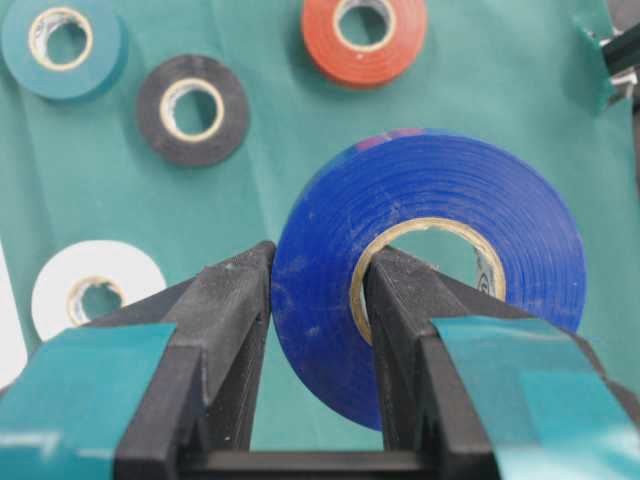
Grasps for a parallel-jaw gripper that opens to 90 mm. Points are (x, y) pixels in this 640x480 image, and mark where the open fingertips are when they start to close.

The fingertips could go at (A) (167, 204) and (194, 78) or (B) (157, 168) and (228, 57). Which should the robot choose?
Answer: B

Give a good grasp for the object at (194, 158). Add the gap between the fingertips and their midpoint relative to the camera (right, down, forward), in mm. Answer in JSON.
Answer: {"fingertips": [[140, 161], [250, 68]], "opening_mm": 89, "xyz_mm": [-72, -75, 394]}

